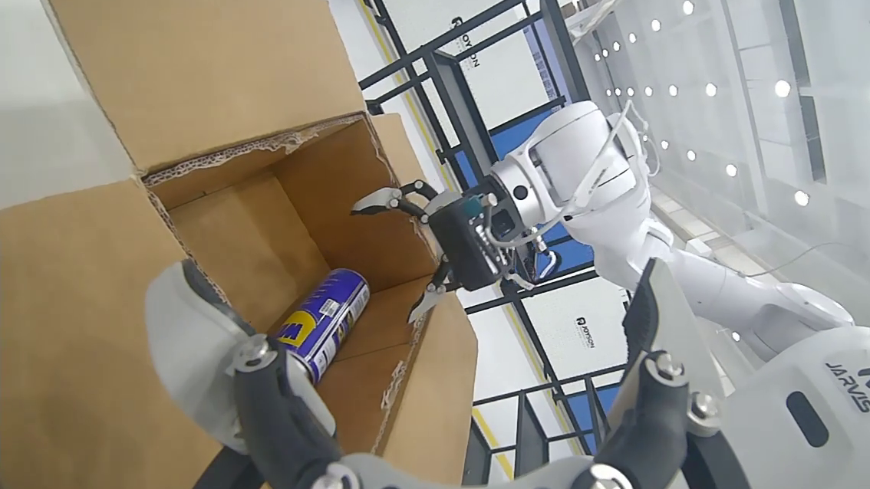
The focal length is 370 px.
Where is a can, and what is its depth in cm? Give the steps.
Pixel: (327, 324)
Edges: (304, 299), (346, 336)
Apparent size = √((346 - 304)² + (336 - 299)²) = 56 px
Real size ≈ 6.0 cm
Distance from the camera = focal length · real size / apparent size = 370 · 6.0 / 56 = 39.6 cm
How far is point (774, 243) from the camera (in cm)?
471.7
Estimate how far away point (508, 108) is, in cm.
299.5
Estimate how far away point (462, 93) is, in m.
1.224
